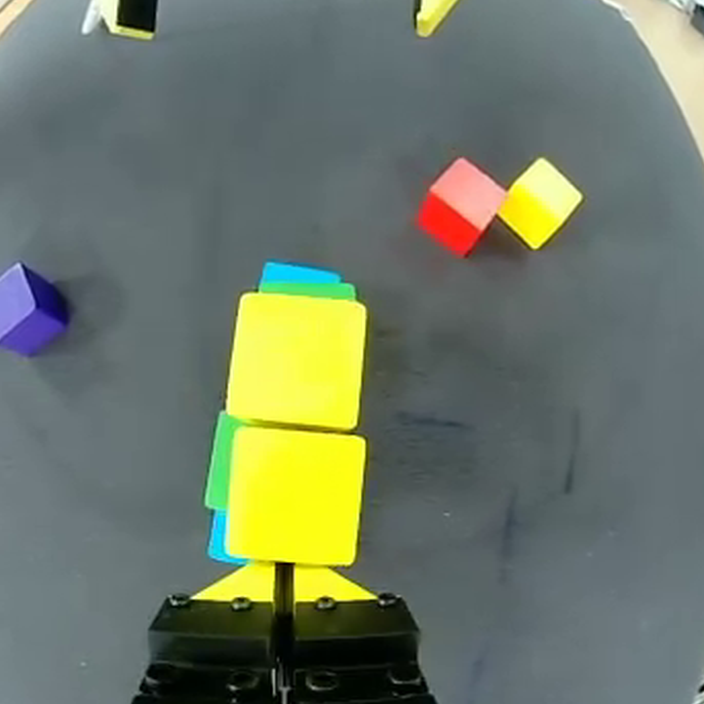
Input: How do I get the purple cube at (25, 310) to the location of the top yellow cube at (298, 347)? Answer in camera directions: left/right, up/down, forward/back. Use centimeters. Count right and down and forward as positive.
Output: +12.2, +2.9, -7.4
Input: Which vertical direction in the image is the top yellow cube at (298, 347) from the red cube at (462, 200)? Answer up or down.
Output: down
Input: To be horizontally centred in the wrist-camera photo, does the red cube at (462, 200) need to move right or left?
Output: left
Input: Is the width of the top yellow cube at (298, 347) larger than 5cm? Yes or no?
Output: no
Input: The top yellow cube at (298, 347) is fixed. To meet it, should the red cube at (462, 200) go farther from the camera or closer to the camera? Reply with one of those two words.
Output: closer
